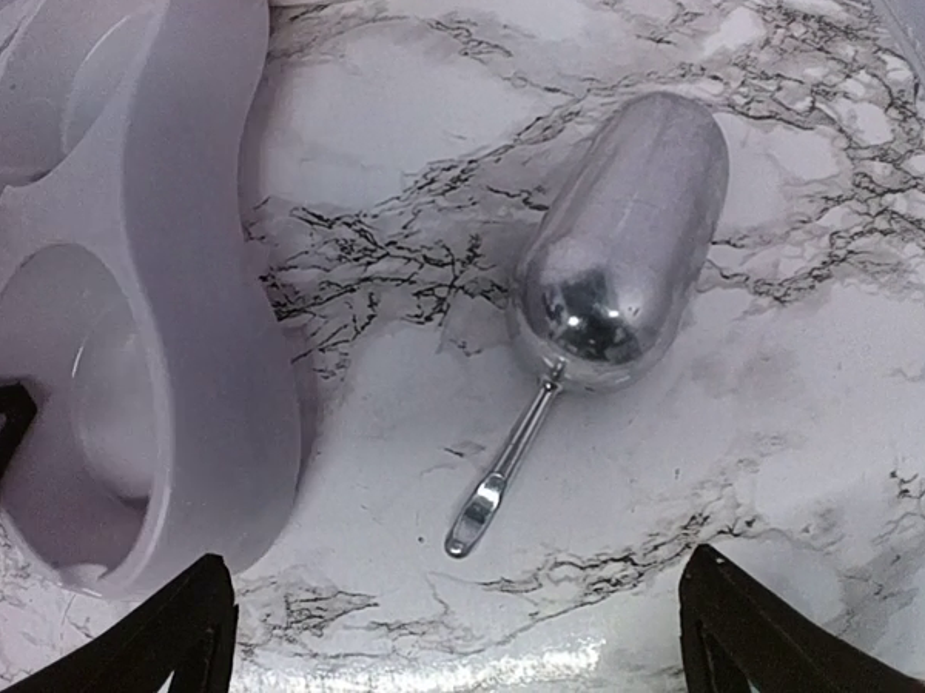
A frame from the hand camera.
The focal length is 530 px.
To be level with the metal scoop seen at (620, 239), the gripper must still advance 3 inches.
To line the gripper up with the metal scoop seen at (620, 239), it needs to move 2 inches right.
